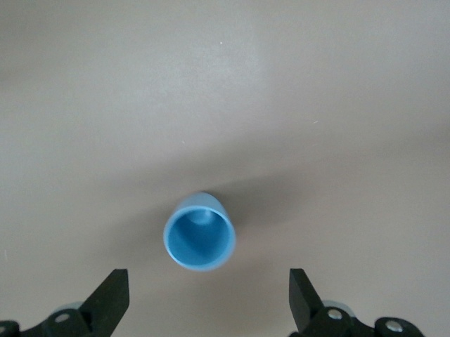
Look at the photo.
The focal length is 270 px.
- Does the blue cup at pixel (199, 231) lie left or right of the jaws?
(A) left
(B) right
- A
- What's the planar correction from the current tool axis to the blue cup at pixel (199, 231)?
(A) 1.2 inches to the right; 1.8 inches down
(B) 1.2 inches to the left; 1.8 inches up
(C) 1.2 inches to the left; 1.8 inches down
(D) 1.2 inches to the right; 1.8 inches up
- C
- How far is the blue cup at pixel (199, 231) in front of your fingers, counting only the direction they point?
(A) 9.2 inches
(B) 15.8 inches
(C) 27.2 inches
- A
